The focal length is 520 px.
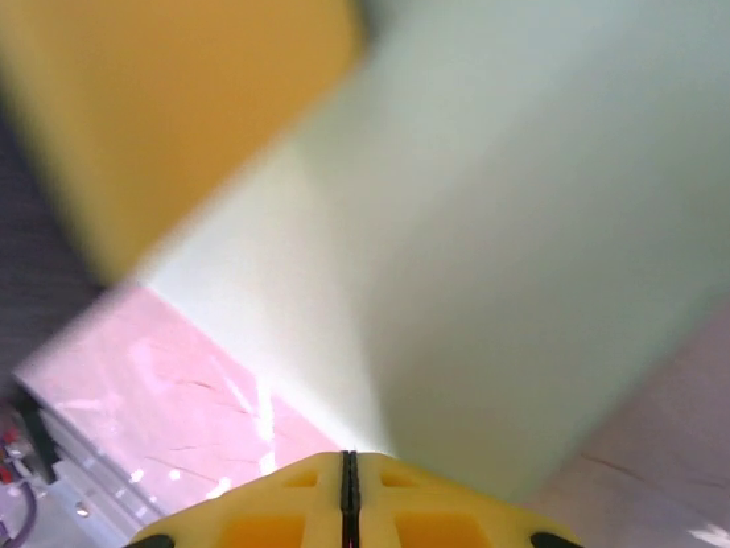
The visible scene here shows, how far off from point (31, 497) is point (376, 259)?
39.9 cm

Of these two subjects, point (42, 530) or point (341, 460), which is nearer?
point (341, 460)

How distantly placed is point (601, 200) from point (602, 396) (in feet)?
0.086

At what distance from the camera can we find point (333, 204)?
0.079 meters

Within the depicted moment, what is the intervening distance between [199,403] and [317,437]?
45 millimetres

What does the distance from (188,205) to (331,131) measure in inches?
1.26

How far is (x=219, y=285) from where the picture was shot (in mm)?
108

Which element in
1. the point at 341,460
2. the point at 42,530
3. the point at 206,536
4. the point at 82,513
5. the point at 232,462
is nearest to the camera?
the point at 206,536

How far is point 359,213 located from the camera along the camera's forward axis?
0.077 m

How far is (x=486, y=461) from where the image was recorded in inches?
3.31

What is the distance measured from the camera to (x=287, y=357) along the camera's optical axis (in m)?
0.105

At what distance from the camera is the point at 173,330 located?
13.0 cm

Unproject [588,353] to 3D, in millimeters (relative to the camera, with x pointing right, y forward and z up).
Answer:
(28, 65, -10)

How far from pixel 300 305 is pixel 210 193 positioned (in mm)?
48

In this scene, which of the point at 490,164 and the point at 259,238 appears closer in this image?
the point at 490,164

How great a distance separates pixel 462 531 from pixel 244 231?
0.061m

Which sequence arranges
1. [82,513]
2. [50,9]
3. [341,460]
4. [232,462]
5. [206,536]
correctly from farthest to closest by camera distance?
1. [82,513]
2. [232,462]
3. [341,460]
4. [206,536]
5. [50,9]

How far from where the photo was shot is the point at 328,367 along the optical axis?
3.87 inches

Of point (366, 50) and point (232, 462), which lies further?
point (232, 462)

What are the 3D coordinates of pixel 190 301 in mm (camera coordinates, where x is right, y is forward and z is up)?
(-40, 119, -6)

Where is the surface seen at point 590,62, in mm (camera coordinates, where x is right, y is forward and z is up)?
(22, 51, 21)

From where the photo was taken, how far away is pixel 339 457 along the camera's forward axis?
0.084 meters

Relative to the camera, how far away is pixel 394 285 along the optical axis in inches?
3.12
